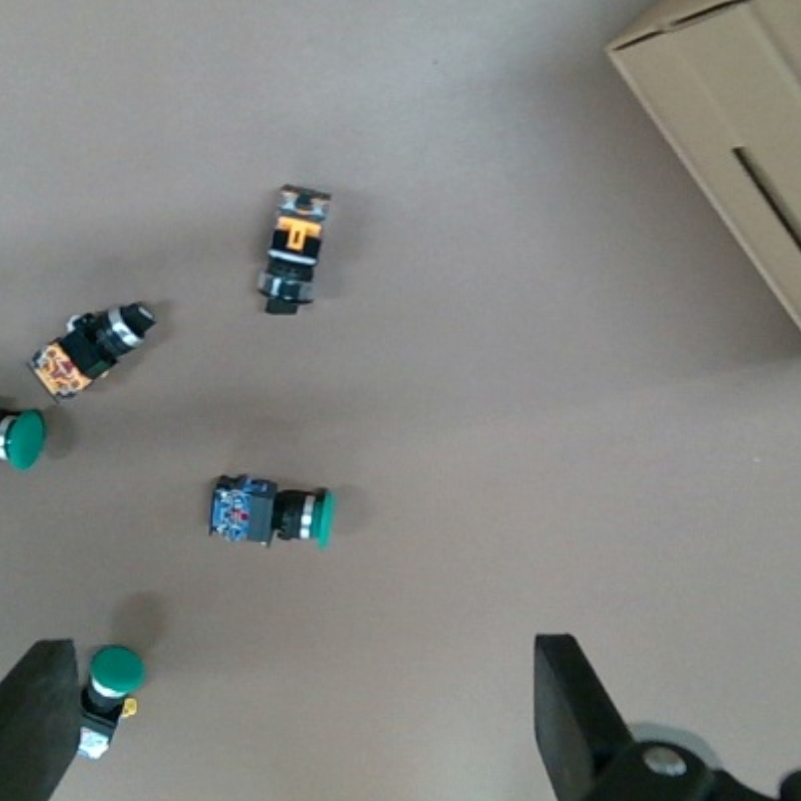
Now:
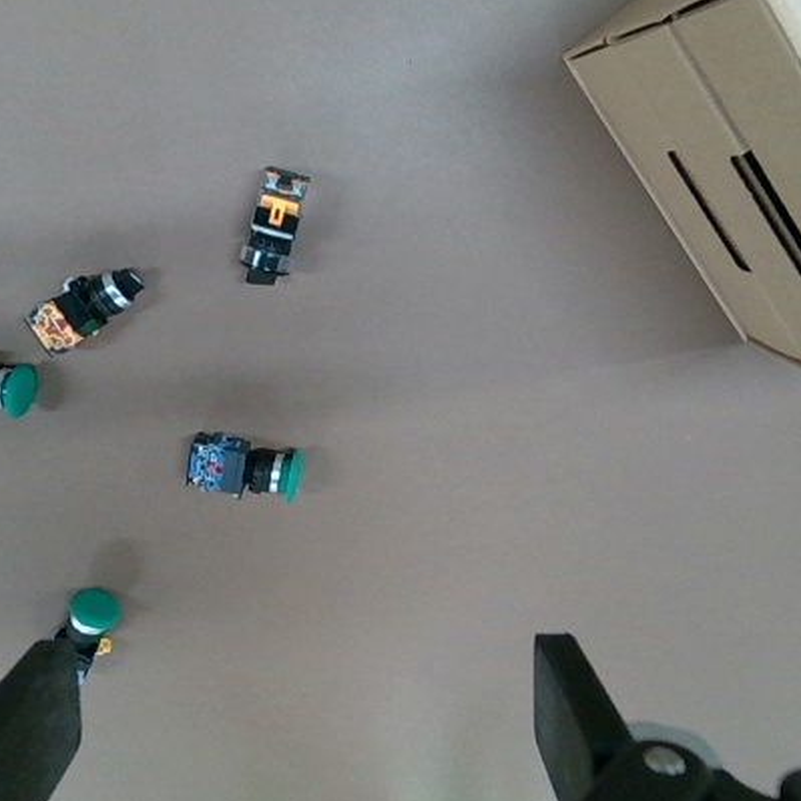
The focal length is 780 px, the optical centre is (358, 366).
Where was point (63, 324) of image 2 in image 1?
[69, 366]
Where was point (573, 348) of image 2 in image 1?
[626, 367]
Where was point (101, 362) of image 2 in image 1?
[112, 405]
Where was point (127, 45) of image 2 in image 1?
[125, 60]
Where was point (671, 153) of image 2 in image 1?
[737, 150]
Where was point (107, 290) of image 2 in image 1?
[114, 327]
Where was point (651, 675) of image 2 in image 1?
[723, 718]
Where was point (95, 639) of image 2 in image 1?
[119, 701]
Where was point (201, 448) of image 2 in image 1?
[225, 494]
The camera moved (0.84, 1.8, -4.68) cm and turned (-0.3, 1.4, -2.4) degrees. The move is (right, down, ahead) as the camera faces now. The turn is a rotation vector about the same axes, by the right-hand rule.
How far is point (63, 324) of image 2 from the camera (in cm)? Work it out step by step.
In image 1: (69, 366)
Lens distortion: small
Without the rotation = (69, 366) rotated by (0.3, -1.4, 2.4) degrees = (47, 349)
Disparity in y = 349 - 324 = 25 px
Pixels from centre = 349 - 366 = -17 px
Depth = (focal length * move down - pixels from centre * move ahead) / disparity = (780 * 1.8 - (-17) * (-4.68)) / 25 = (1404 - 79.56) / 25 = 1324.44 / 25 = 53.0 cm
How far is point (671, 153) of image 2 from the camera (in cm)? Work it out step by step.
In image 1: (737, 150)
Lens distortion: small
Without the rotation = (737, 150) rotated by (0.3, -1.4, 2.4) degrees = (723, 164)
Disparity in x = 723 - 671 = 52 px
Pixels from centre = 723 - 358 = 365 px
Depth = (focal length * move right - pixels from centre * move ahead) / disparity = (780 * 0.84 - 365 * (-4.68)) / 52 = (655.2 - (-1708.2)) / 52 = 2363.4 / 52 = 45.5 cm
